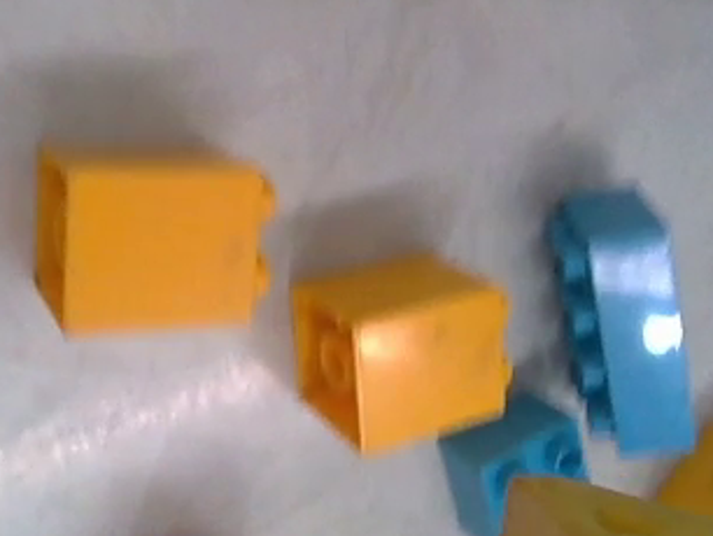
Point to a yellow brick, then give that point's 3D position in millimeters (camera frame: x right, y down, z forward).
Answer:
(150,241), at (-39, -5, 169)

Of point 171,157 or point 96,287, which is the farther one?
point 171,157

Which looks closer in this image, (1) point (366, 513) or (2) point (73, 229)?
(2) point (73, 229)

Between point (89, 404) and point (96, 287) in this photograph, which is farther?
point (89, 404)

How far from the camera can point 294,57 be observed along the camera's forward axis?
20.8 cm

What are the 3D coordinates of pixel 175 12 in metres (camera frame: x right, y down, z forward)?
(-0.039, -0.055, 0.192)

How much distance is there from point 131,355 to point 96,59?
0.068 metres

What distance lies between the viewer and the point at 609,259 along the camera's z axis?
0.231 m

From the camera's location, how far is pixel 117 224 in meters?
0.166

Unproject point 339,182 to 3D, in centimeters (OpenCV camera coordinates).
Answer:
(-0.5, -2.1, 22.3)

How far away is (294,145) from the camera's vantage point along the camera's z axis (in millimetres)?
214

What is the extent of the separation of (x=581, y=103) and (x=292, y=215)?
89 millimetres

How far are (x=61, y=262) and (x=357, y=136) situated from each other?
84mm

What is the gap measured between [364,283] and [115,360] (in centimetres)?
6.1

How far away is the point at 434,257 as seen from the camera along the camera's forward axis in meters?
0.236

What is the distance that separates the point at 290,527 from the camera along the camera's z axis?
0.792 ft

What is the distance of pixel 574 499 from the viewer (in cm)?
8.7

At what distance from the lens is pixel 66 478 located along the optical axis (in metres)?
0.207
